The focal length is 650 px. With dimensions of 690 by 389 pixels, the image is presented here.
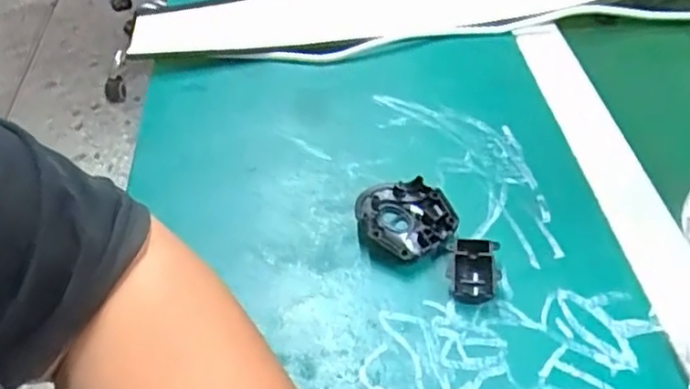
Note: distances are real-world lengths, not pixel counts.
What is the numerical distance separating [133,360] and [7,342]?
1.85 inches

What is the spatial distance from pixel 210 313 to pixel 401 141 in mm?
224

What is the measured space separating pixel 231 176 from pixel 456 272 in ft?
0.56

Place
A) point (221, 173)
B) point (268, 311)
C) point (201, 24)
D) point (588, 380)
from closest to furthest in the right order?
point (588, 380)
point (268, 311)
point (221, 173)
point (201, 24)

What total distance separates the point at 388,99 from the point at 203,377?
28.1 centimetres

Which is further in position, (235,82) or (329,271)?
(235,82)

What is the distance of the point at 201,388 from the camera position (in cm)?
25.2

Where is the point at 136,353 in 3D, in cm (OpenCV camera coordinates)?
(-8.2, 6.3, 25.6)

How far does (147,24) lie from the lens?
23.58 inches

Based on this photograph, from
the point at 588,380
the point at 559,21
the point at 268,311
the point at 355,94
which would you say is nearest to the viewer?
the point at 588,380

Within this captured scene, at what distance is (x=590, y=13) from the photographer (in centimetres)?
55.9

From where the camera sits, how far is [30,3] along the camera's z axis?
2245mm

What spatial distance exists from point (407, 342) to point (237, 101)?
239 mm

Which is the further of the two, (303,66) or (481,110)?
(303,66)

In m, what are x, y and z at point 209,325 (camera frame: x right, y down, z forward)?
(-0.058, 0.056, 0.277)

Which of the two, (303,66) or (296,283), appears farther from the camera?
(303,66)

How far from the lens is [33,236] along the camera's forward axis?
0.808 ft

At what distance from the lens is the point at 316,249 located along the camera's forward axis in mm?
384

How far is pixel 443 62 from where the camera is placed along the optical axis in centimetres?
52.1

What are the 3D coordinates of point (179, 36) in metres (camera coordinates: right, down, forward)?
(-0.162, -0.154, 0.632)

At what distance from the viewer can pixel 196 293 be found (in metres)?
0.29

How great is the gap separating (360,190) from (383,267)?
0.210ft

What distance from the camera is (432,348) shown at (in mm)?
335
